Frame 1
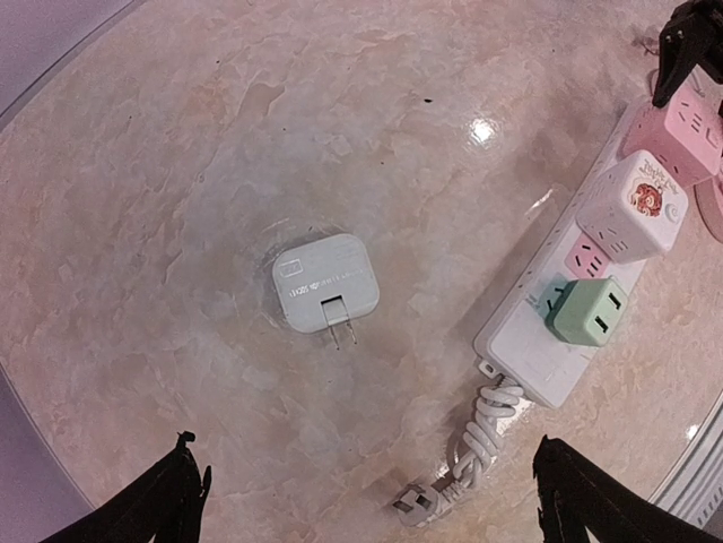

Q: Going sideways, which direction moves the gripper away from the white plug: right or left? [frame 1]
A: left
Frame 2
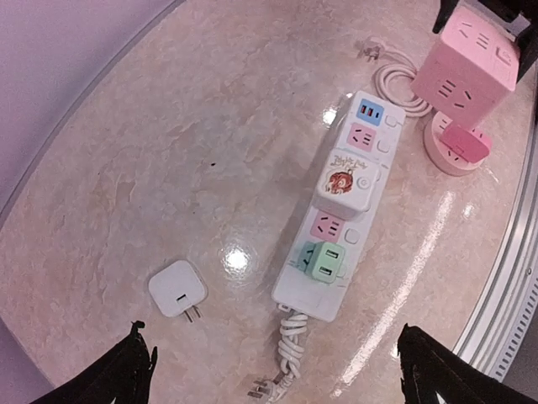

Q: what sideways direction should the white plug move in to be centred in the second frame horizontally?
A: right
